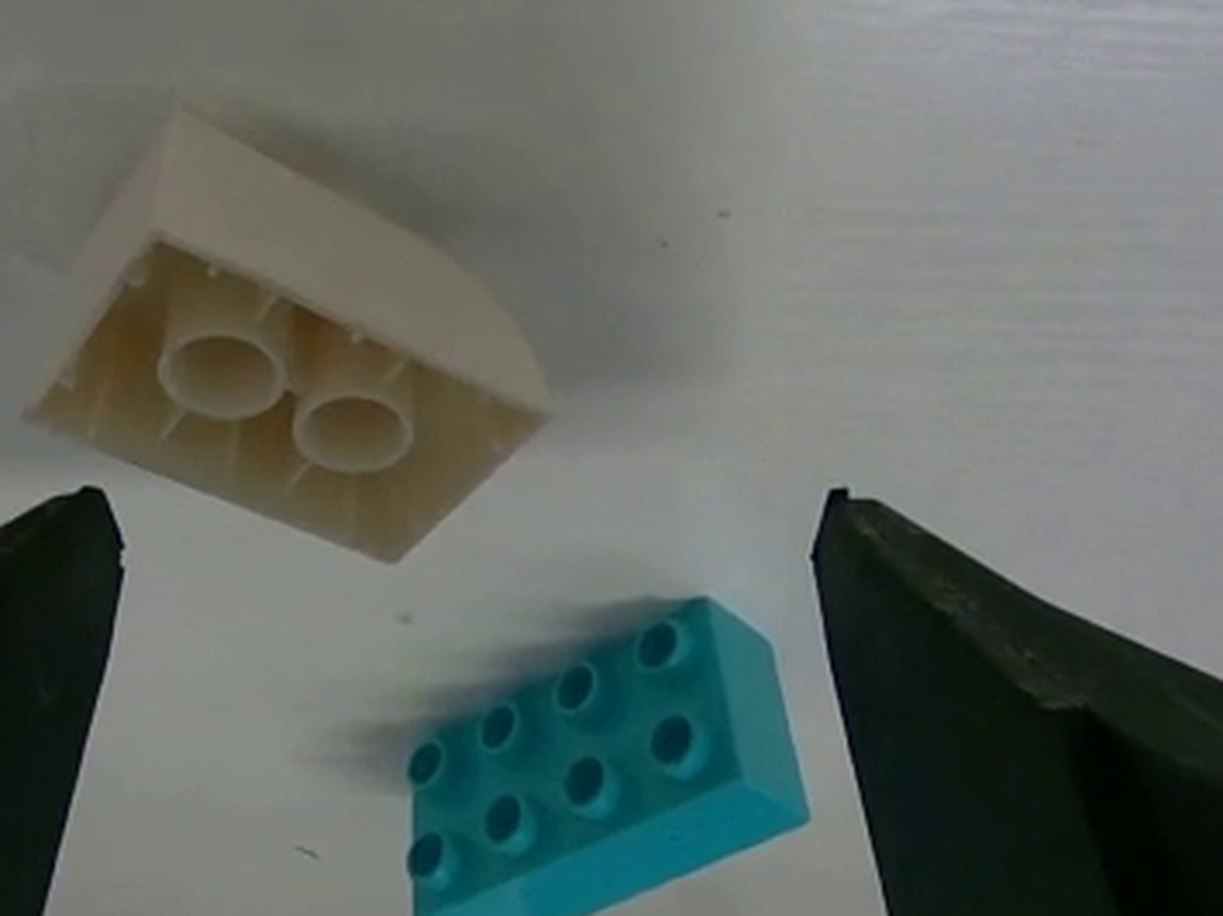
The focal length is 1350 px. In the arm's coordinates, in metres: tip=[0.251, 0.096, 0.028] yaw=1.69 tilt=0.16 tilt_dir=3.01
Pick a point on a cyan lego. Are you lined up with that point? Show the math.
Cyan lego: at (614, 776)
Spot straight below the gripper: (461, 500)
Error right in the image ≈ 0.020 m
Error up in the image ≈ -0.063 m
Image right, in the arm's axes = (cos(yaw), sin(yaw)) = (cos(1.69), sin(1.69)) = (-0.119, 0.993)
Image up, in the arm's axes = (-sin(yaw), cos(yaw)) = (-0.993, -0.119)
Move = error right × image right + error up × image up = 0.020 × (-0.119, 0.993) + (-0.063) × (-0.993, -0.119) = (0.060, 0.027) m
Goal = tip + move = (0.251, 0.096) + (0.060, 0.027) = (0.311, 0.123) m
Length of the move = √(0.060² + 0.027²) = 0.066 m
Lined up (within 0.02 m)? 0.066 ≥ 0.02, so no
